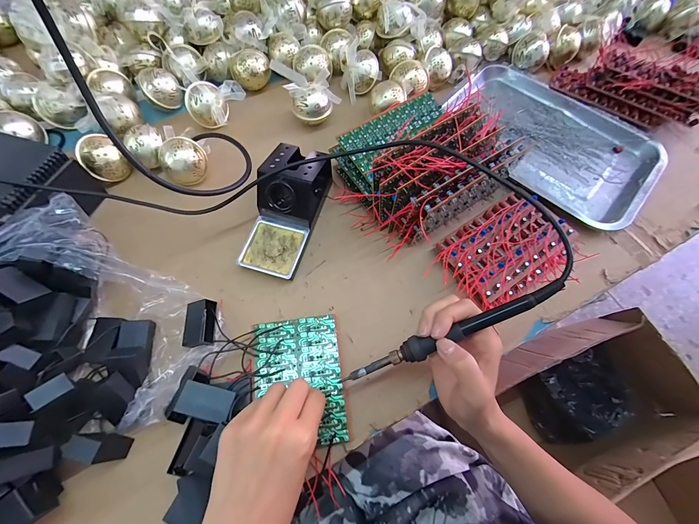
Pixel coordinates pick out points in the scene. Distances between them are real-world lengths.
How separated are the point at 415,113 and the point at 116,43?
48.0cm

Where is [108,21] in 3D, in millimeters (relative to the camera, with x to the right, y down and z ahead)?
(-382, -382, 503)

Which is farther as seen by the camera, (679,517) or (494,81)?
(679,517)

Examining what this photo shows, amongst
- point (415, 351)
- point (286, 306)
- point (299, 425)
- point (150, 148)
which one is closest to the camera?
point (299, 425)

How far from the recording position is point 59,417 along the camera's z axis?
0.992 feet

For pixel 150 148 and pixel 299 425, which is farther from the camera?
pixel 150 148

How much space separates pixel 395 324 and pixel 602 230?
0.296 metres

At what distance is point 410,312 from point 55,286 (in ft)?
1.246

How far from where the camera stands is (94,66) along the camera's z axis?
47.0 cm

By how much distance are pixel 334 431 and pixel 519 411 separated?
92.4 centimetres

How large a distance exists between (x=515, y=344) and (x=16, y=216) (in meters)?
0.561

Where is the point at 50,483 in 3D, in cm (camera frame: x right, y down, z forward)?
(-26.7, 19.8, 28.3)

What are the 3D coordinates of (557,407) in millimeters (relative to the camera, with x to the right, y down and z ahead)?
(597, 418, 911)

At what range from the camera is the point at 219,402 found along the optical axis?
29.6 centimetres

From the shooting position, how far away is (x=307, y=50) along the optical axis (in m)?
0.489

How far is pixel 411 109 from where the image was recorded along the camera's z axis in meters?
0.436

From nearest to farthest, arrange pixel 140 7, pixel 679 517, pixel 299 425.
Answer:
pixel 299 425, pixel 140 7, pixel 679 517

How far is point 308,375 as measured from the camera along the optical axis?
0.334 metres

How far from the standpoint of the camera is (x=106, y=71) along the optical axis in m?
0.465

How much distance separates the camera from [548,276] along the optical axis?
1.203 ft

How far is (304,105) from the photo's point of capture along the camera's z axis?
1.503 ft

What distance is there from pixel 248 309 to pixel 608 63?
639 millimetres

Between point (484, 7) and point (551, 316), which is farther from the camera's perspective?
point (484, 7)
